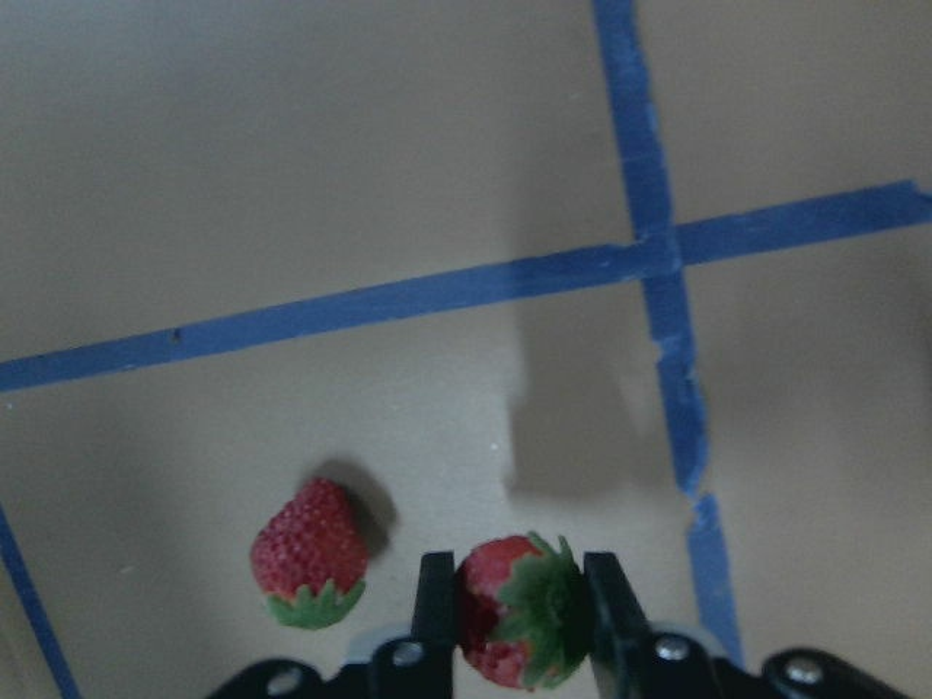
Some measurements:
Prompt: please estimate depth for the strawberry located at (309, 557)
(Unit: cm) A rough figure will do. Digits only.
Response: 18

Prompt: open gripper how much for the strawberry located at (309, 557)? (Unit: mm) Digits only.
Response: 29

